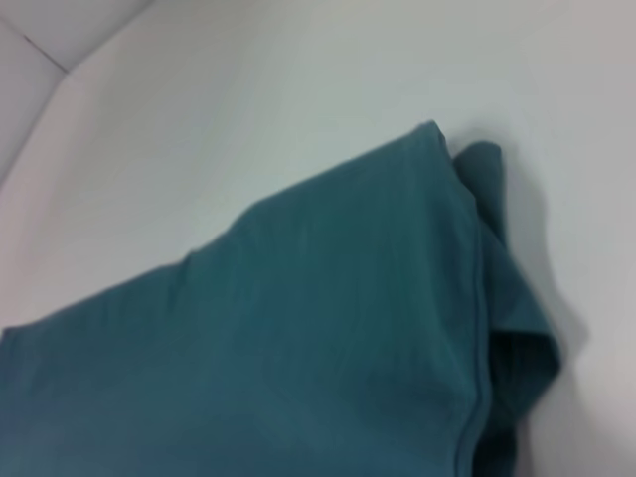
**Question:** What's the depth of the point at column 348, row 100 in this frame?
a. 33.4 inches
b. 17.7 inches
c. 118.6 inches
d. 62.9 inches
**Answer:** b.

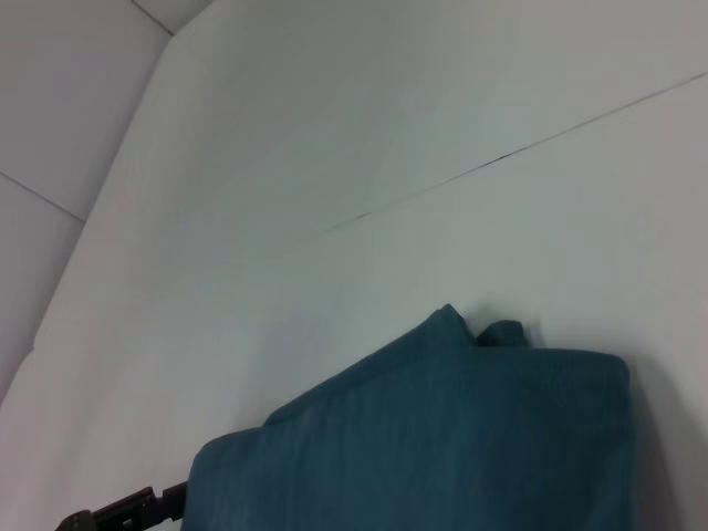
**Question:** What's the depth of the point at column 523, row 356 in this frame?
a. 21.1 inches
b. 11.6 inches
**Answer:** b.

